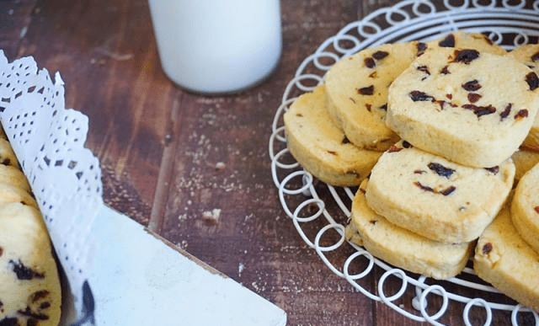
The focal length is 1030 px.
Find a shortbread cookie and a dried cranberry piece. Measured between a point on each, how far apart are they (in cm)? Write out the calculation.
Shortbread cookie: pixel (437, 193), depth ≈ 35.5 cm
Dried cranberry piece: pixel (480, 109), depth ≈ 36.4 cm
Gap in the image plane ≈ 3.4 cm
Depth gap = 36.4 - 35.5 = 0.9 cm
Total distance = sqrt(gap in the image plane^2 + depth gap^2) = sqrt(3.4^2 + 0.9^2) = 3.5 cm
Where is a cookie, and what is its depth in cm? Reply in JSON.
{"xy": [465, 104], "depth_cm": 36.8}
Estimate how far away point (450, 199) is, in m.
0.35
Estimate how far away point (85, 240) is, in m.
0.29
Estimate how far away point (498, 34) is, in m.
0.44
